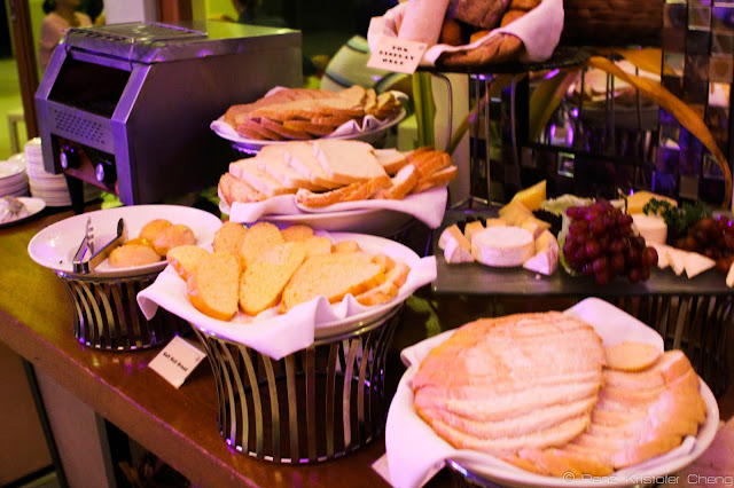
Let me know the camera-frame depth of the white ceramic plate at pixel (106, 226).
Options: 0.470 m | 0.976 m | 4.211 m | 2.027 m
2.027 m
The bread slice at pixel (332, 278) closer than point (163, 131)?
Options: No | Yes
Yes
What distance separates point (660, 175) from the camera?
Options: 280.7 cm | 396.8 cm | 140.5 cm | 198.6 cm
198.6 cm
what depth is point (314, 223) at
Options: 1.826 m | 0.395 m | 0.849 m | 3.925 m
1.826 m
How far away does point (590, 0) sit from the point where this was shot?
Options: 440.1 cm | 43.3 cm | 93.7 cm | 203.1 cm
203.1 cm
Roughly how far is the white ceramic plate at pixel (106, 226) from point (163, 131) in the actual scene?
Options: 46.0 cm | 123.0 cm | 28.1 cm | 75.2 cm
28.1 cm
